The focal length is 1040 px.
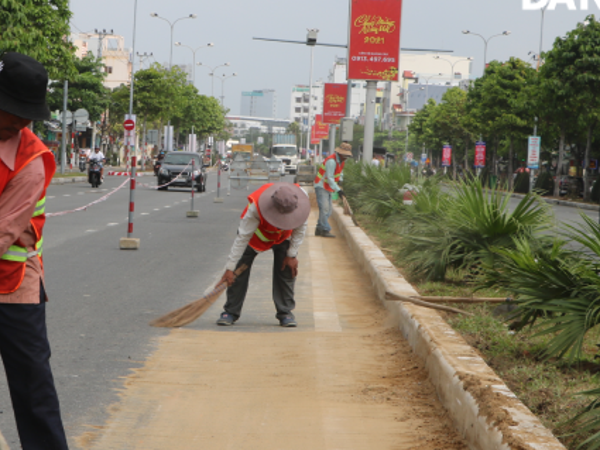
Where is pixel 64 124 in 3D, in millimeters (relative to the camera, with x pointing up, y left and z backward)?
(4493, 10552, -46279)

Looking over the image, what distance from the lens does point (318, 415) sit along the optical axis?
6013mm

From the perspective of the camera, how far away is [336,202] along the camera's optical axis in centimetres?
3114

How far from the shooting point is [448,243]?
11.2 metres

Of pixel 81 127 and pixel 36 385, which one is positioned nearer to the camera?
pixel 36 385

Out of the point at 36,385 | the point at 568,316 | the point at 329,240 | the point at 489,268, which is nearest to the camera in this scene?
the point at 36,385

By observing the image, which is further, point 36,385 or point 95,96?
point 95,96

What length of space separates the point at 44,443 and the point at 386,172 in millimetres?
21206

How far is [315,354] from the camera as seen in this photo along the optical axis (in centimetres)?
799

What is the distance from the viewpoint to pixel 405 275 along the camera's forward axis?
12256 millimetres

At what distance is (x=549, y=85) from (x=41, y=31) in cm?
2520

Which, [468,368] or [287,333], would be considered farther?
[287,333]

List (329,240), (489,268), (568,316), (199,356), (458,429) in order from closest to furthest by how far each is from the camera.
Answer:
1. (458,429)
2. (568,316)
3. (199,356)
4. (489,268)
5. (329,240)

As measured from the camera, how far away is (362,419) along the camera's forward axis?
235 inches

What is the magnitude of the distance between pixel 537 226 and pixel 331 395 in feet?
16.3

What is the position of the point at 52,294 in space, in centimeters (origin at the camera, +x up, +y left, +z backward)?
(-71, 253, -1055)

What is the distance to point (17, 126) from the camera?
3.88 meters

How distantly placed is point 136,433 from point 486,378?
191cm

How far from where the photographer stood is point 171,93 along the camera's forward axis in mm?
78242

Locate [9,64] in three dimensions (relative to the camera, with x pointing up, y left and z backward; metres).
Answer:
(0.60, 1.08, -3.82)

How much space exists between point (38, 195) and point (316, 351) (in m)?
4.46

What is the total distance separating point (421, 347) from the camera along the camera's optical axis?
742 cm

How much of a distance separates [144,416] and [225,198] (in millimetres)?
31681
